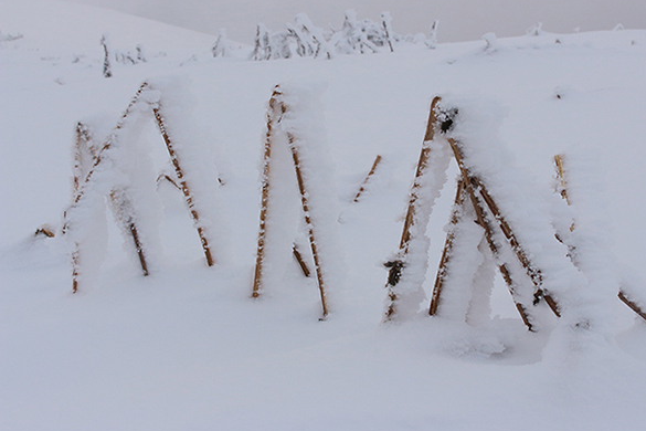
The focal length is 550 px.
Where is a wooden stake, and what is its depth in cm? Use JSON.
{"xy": [411, 211], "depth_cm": 230.0}
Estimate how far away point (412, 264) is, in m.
2.311
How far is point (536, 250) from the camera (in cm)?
200.2
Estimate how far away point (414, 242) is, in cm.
231.7
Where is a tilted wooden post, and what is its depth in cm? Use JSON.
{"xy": [265, 197], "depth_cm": 275.5}
